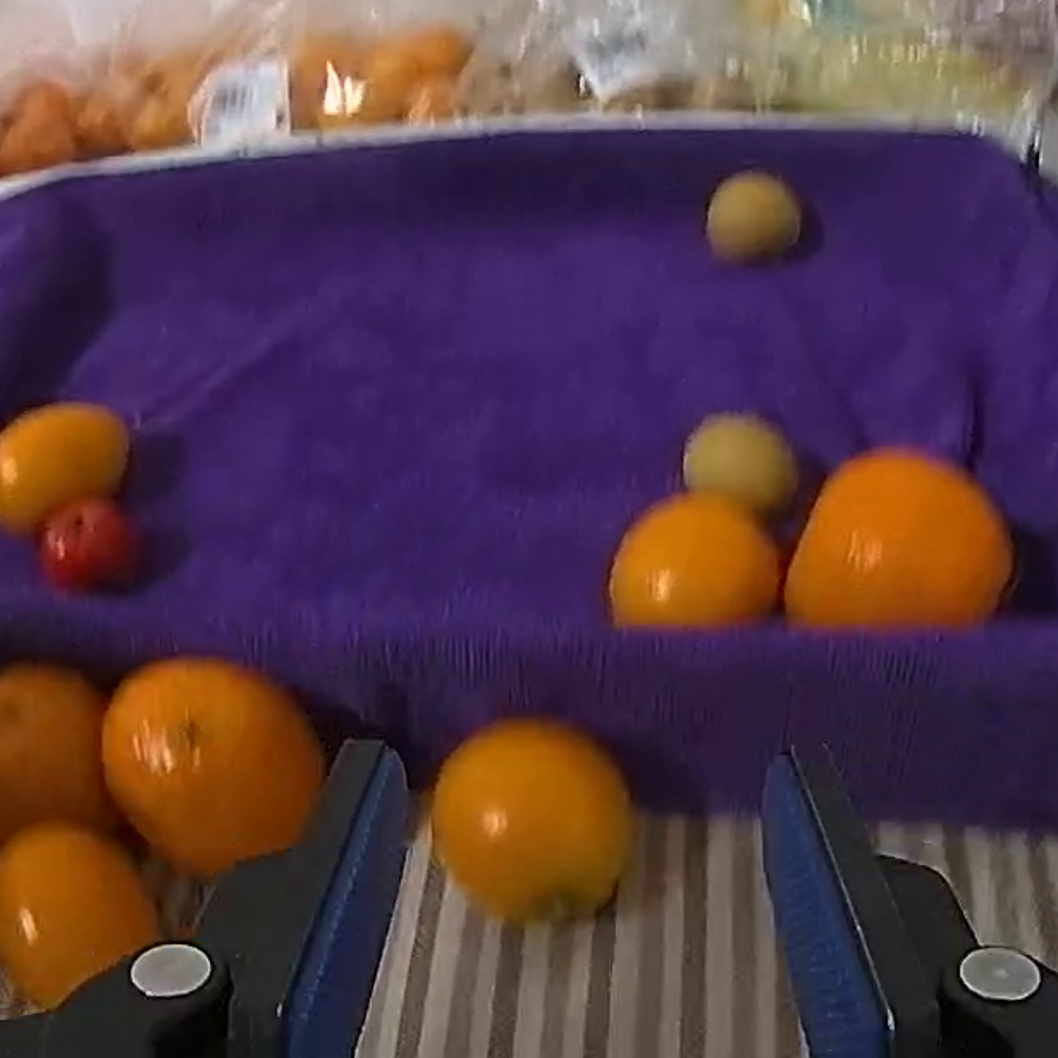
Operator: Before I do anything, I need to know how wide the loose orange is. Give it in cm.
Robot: 3.5 centimeters
